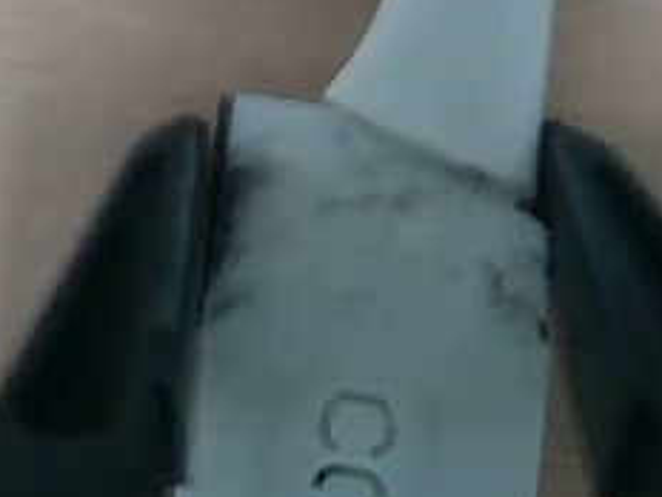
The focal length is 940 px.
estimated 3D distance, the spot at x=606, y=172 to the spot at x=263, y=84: 4.6 centimetres
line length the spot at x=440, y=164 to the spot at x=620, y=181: 2.2 centimetres
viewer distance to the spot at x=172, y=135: 11.3 centimetres
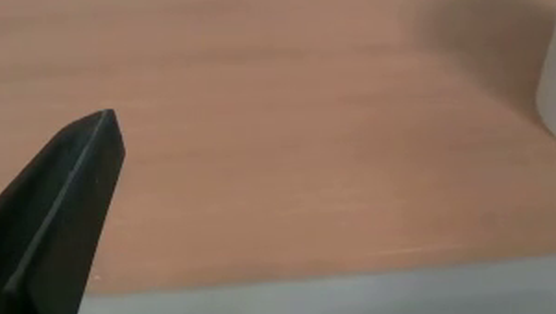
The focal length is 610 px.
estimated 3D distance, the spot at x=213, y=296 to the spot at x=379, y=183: 14.0 centimetres
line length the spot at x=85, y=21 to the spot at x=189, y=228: 32.4 centimetres
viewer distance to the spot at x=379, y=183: 42.3 centimetres
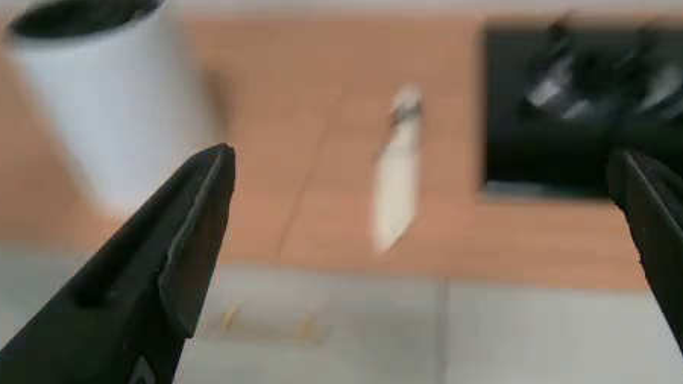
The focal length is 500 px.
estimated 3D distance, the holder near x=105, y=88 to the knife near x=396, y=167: 27.8 centimetres
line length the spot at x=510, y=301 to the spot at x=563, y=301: 4.4 centimetres
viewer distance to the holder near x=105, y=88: 45.5 centimetres
